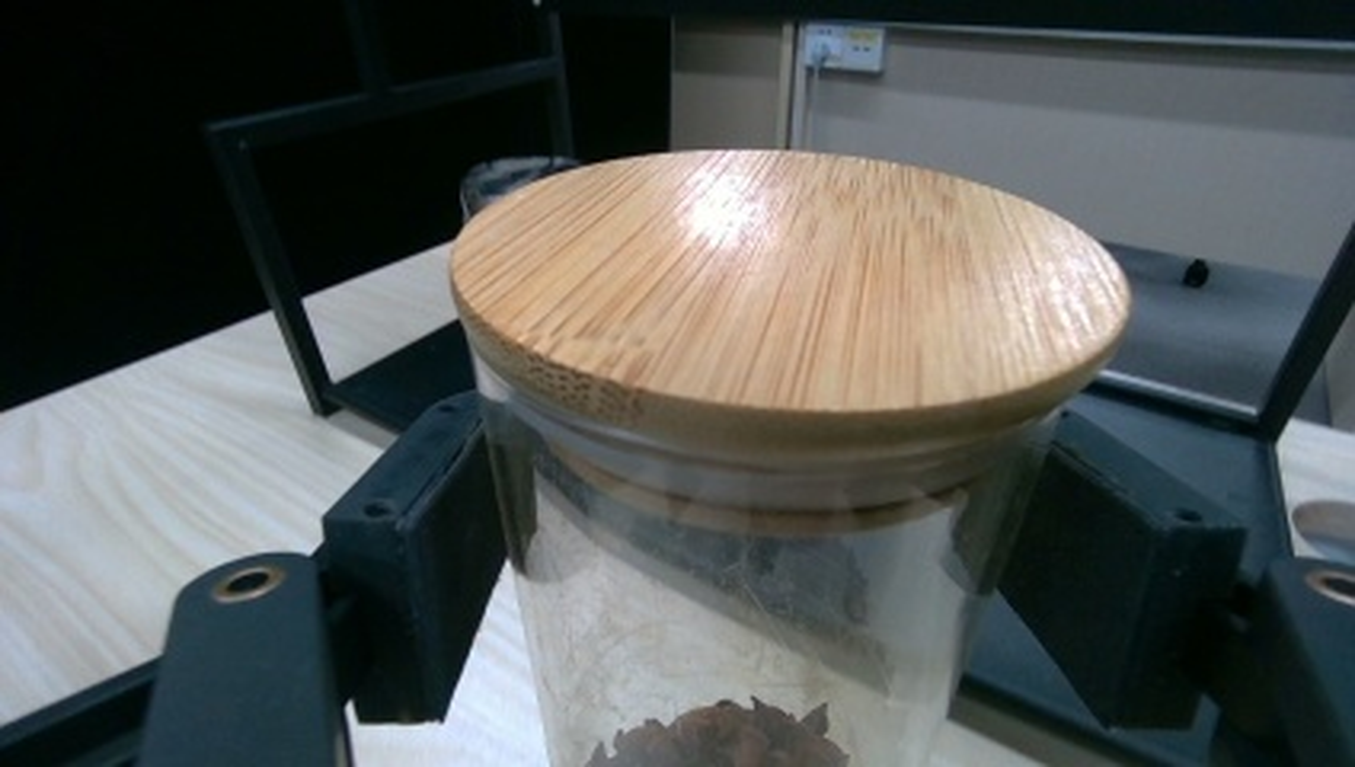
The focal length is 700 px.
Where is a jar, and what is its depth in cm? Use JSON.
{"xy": [765, 480], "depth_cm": 5.2}
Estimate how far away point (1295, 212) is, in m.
1.150
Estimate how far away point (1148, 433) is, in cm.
30.1
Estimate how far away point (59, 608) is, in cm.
24.0
